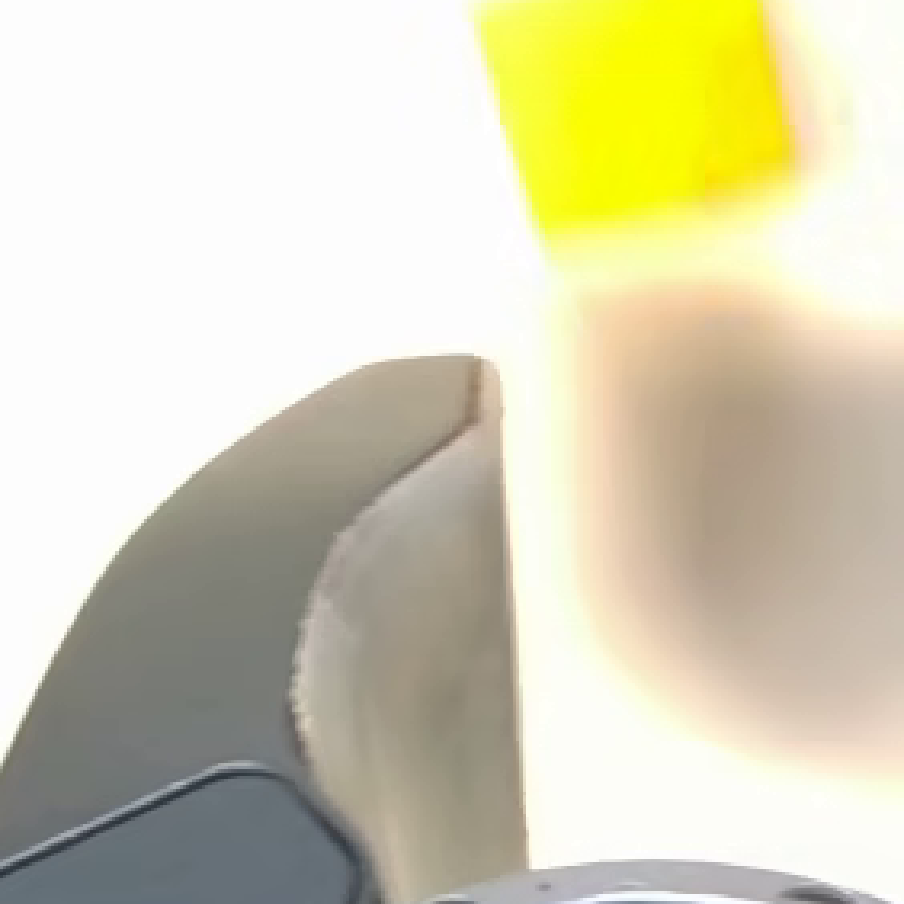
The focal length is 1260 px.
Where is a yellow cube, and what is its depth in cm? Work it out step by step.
Position in the image: (636, 75)
Edge pixels: (505, 124), (773, 47)
Span in the image = √((773 − 505)² + (124 − 47)²) = 279 px
Physical span ≈ 4.7 cm
Distance = focal length × physical span / span in the image = 1260 × 4.7 / 279 = 21.2 cm
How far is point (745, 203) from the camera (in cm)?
22.0
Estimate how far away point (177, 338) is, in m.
0.242
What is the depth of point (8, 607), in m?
0.271
